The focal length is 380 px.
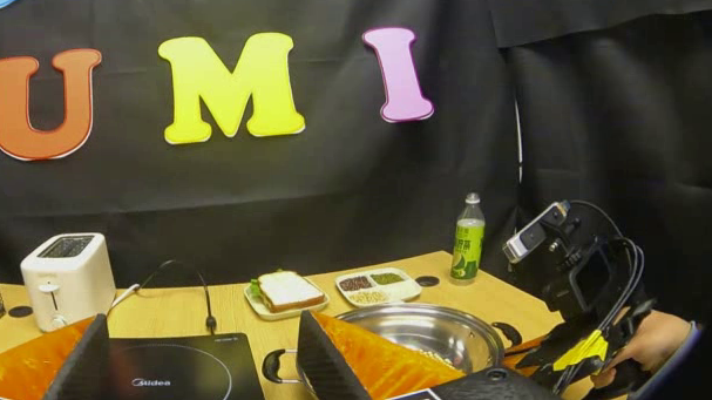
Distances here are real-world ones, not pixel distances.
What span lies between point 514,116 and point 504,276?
52.2 cm

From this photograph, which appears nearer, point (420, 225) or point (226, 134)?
point (226, 134)

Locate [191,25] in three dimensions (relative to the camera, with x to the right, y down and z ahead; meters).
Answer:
(-0.367, -0.481, 0.746)

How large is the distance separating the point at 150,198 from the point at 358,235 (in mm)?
519

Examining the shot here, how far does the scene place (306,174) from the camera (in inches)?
35.27

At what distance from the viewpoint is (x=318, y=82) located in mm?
881

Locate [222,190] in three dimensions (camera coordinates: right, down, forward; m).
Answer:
(-0.305, -0.022, 0.821)

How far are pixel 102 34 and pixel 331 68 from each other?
577 millimetres

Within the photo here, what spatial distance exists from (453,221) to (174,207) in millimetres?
726

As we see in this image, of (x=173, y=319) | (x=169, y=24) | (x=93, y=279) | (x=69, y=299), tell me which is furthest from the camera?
(x=169, y=24)

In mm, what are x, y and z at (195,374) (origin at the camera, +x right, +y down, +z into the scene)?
(-173, 255, 392)

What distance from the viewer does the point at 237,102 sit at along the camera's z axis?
32.09 inches

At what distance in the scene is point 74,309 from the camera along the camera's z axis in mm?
443

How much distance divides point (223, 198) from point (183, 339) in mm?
432

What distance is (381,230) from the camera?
3.197ft

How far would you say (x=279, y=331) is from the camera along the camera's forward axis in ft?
1.903

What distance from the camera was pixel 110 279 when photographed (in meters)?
0.615

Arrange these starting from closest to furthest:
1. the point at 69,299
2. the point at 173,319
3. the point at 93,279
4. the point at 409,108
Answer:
the point at 69,299 → the point at 93,279 → the point at 173,319 → the point at 409,108

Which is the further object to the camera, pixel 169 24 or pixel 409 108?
pixel 409 108

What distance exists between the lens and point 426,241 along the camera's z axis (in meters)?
1.012

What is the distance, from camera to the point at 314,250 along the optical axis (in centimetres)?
93.5

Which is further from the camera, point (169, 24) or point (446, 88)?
point (446, 88)

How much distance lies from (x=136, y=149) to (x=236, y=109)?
0.847 ft
